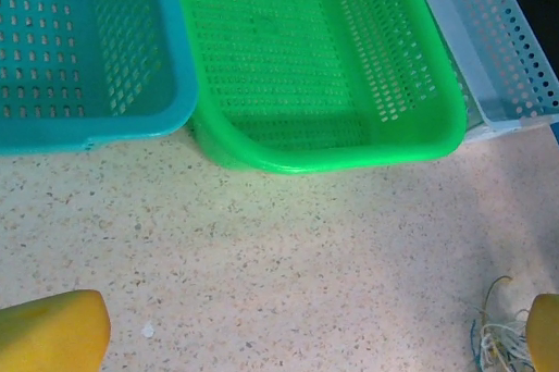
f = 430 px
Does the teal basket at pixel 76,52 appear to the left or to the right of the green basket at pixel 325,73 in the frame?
left
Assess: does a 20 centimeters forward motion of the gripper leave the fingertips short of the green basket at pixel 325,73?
Yes
